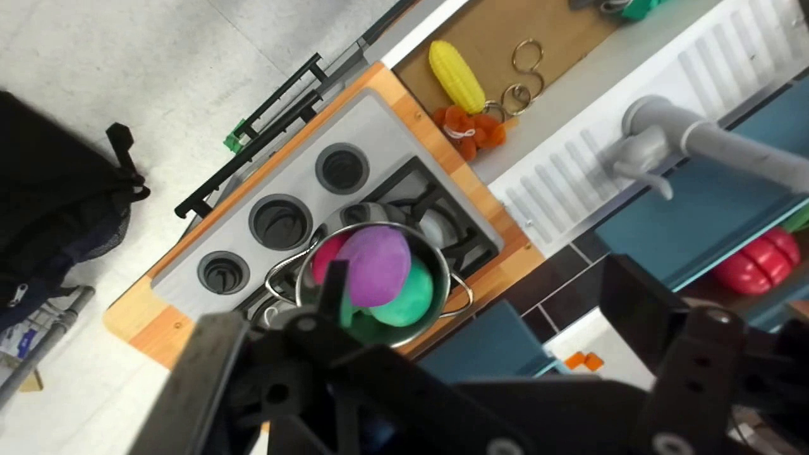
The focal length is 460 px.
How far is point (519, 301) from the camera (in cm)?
45.6
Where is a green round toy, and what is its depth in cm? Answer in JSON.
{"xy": [402, 311], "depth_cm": 35.1}
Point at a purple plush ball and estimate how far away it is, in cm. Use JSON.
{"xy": [375, 251], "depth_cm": 33.0}
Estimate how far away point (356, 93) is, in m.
0.397
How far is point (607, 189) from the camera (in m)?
0.451
